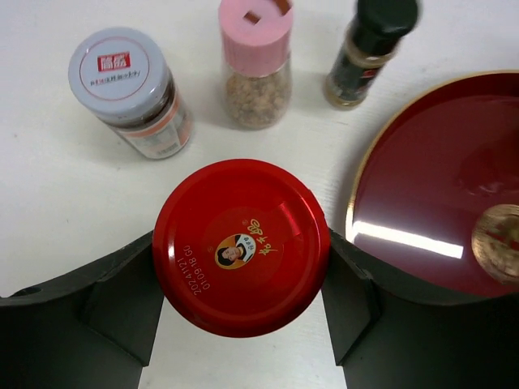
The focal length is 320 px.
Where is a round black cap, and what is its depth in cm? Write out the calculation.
Location: (383, 20)
Edge pixels: (352, 27), (413, 27)
Size in the image = 413 - 352 = 61 px
Physical size ≈ 3.7 cm
Depth = focal length · physical size / size in the image = 320 · 3.7 / 61 = 19.4 cm
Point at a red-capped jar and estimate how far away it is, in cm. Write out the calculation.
Location: (242, 235)
Edge pixels: (241, 160), (241, 336)
Size in the image = 336 - 160 = 176 px
Physical size ≈ 6.4 cm
Depth = focal length · physical size / size in the image = 320 · 6.4 / 176 = 11.6 cm
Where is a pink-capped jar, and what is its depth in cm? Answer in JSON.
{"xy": [255, 26], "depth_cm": 19.2}
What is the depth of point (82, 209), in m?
0.280
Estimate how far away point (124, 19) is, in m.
0.316
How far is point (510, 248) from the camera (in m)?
0.266
